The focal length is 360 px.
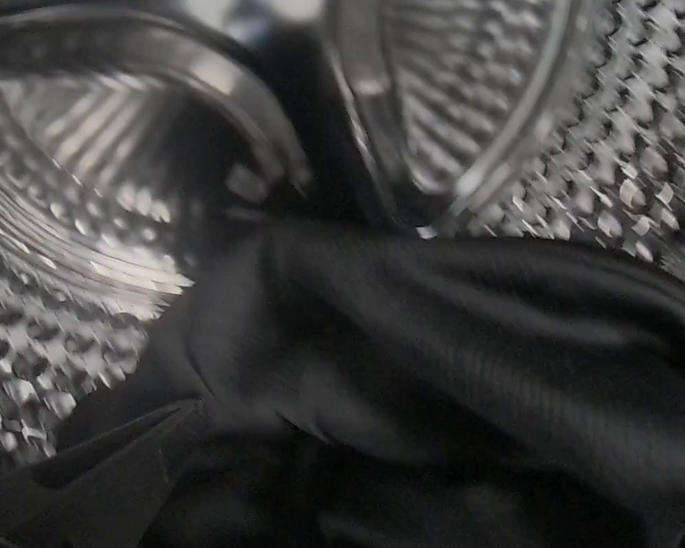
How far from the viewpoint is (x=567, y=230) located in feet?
0.761

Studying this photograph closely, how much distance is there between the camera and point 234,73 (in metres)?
0.175

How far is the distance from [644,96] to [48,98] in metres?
0.392

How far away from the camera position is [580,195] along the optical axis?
225 mm

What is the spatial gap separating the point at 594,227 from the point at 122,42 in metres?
0.321

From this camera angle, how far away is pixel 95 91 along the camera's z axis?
0.177m

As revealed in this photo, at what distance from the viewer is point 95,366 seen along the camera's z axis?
0.736 ft

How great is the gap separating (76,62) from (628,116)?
0.356 meters

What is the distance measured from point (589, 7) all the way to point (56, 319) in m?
0.456

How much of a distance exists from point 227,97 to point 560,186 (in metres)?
0.243

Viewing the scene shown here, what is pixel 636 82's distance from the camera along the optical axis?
173mm

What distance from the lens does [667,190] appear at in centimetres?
16.9

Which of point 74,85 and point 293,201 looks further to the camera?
point 293,201

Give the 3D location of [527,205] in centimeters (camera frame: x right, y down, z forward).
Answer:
(14.8, -5.3, 26.1)

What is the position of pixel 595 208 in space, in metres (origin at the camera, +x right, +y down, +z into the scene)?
(0.180, -0.042, 0.215)

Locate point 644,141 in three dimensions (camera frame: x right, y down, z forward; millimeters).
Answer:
(200, -82, 178)

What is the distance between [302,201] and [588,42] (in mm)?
256

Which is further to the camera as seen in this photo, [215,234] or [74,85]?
[215,234]

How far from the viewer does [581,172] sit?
22.3cm

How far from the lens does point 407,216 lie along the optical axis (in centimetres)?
29.3

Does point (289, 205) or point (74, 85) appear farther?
point (289, 205)
